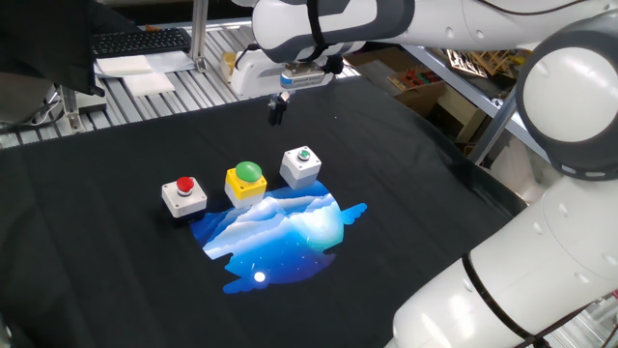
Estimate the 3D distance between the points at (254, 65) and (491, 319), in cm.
50.7
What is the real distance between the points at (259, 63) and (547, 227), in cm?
49.7
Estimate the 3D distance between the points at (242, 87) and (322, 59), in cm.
15.3
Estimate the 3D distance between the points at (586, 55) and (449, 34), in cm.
16.8
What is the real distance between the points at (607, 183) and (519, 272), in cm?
12.4
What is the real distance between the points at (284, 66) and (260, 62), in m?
0.047
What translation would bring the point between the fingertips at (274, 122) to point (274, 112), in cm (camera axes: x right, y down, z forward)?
0.2, -1.5, -3.1
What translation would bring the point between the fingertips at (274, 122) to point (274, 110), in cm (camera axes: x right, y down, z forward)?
0.3, -1.8, -3.3
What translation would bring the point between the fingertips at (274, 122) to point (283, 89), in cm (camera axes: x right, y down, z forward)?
2.2, -5.0, -8.0
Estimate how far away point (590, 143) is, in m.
0.310
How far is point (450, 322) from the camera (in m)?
0.476
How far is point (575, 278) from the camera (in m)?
0.396
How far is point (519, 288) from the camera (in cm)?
43.7
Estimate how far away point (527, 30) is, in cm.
38.9
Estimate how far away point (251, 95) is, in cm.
76.4
